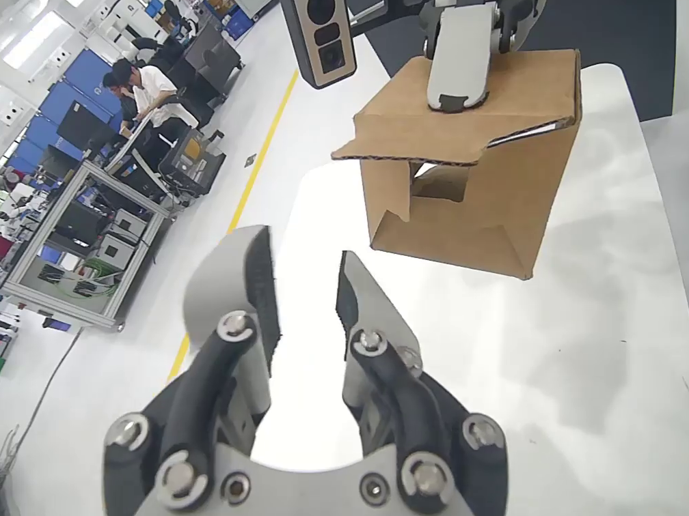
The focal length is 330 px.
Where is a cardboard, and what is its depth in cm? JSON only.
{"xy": [476, 209], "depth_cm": 13.9}
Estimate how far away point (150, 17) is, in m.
3.607
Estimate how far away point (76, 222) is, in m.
2.964
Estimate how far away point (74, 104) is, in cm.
240.5
